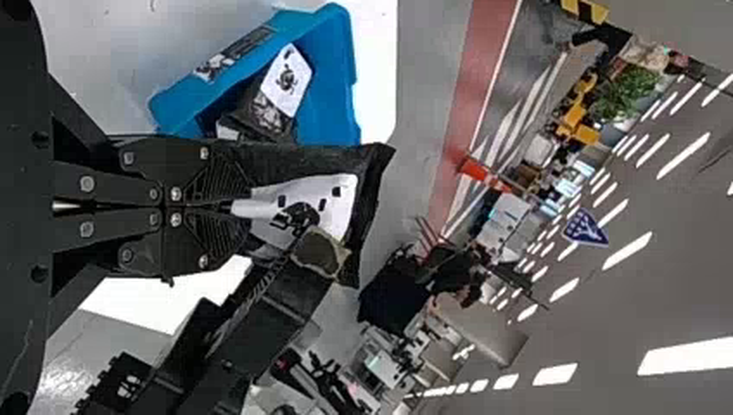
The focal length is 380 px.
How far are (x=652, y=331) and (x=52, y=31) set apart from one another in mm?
4804

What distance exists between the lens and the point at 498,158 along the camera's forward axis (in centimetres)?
667.0

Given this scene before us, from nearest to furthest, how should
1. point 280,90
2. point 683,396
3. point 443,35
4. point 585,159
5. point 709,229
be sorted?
point 280,90 → point 443,35 → point 683,396 → point 709,229 → point 585,159

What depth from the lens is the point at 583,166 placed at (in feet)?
29.14

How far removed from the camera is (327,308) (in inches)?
160.31

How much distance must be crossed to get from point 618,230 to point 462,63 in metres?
4.57

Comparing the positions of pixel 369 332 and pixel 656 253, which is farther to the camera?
pixel 369 332

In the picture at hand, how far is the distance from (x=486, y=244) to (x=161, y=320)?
8313 millimetres

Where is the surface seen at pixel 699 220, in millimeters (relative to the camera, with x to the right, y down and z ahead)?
(3764, 163, 4197)

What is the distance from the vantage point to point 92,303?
0.44m

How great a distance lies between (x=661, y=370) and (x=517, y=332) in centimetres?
372.0

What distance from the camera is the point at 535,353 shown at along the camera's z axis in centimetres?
574.0

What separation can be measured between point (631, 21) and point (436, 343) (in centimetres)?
738.1

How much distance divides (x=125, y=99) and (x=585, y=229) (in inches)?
190.97

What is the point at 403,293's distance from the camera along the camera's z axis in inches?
181.68

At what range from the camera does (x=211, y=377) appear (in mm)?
201

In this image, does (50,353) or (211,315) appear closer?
(211,315)

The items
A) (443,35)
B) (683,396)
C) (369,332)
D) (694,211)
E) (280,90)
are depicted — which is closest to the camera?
(280,90)

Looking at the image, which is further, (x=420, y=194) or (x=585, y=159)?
(x=585, y=159)

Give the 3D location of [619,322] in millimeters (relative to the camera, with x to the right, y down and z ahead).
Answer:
(2927, 1351, 4293)

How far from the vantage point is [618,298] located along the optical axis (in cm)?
466.5

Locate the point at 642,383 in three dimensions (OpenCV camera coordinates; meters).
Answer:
(2.492, 1.605, 3.355)

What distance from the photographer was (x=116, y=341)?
1772 millimetres
